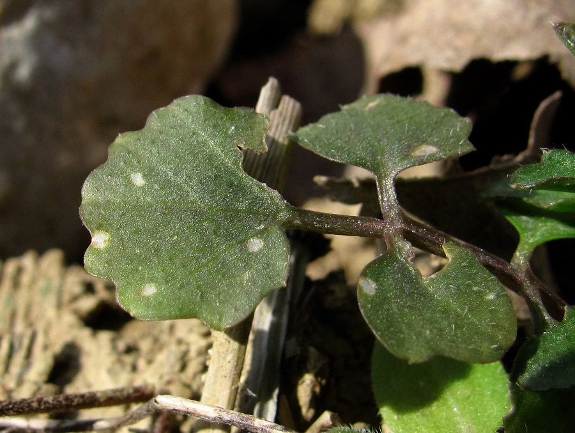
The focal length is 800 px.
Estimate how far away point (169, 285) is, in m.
0.05
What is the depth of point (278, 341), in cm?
5.7
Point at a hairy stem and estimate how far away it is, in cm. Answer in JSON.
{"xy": [420, 241], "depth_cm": 5.2}
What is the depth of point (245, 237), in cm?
5.0
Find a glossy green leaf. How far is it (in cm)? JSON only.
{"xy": [186, 216], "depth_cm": 5.0}
